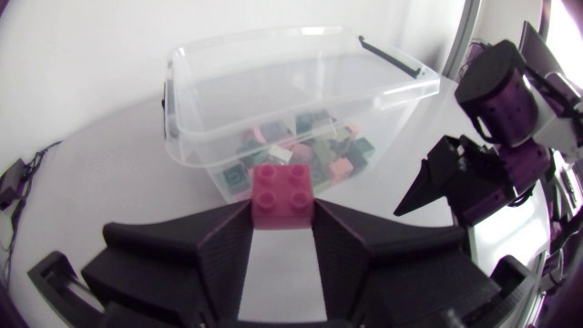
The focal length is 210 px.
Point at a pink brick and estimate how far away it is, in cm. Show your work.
Position in the image: (282, 199)
Edges: (282, 166), (282, 229)
Size in pixels = 229 - 166 = 63 px
Actual size: about 3.3 cm
Distance = focal length * actual size / size in pixels = 210 * 3.3 / 63 = 11.0 cm
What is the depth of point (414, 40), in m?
0.75
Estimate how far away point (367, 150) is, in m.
0.25
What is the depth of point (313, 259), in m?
0.22
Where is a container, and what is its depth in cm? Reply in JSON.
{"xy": [301, 95], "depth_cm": 33.1}
